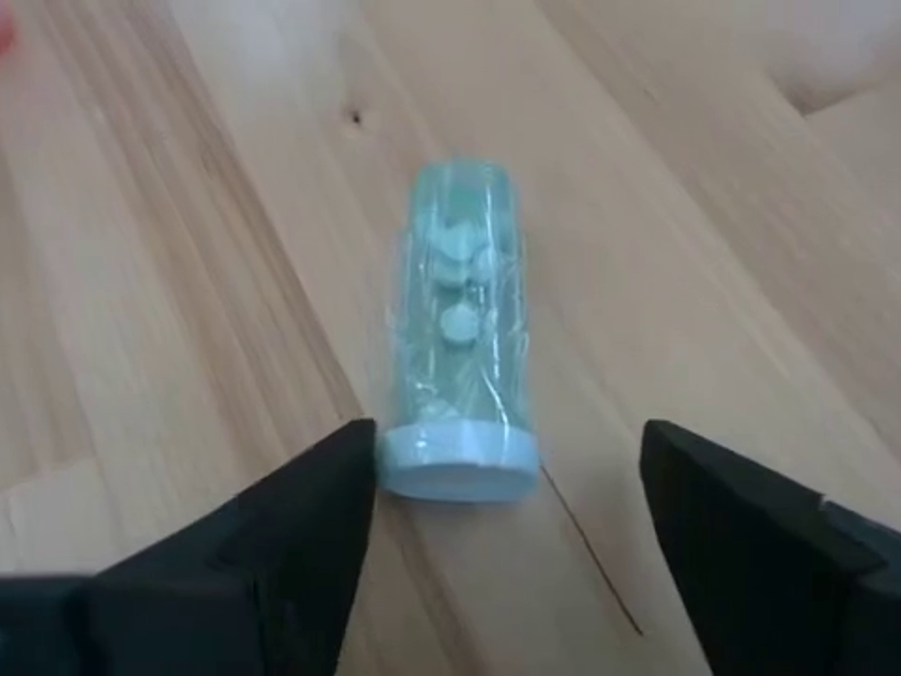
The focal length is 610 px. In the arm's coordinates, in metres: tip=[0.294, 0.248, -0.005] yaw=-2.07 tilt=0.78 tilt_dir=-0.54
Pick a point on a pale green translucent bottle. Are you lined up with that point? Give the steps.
Pale green translucent bottle: pixel (457, 447)
Going straight down, the gripper lands at: (524, 439)
Gap right in the image ≈ -0.012 m
Gap up in the image ≈ -0.007 m
Image right, in the arm's axes = (cos(yaw), sin(yaw)) = (cos(-2.07), sin(-2.07)) = (-0.479, -0.878)
Image up, in the arm's axes = (-sin(yaw), cos(yaw)) = (0.878, -0.479)
Move = gap right · image right + gap up · image up = -0.012 · (-0.479, -0.878) + (-0.007) · (0.878, -0.479) = (0.000, 0.014) m
New position = tip + move = (0.294, 0.248) + (0.000, 0.014) = (0.294, 0.262) m
Distance to move = √(0.000² + 0.014²) = 0.014 m
Lined up (within 0.02 m)? 0.014 < 0.02, so yes
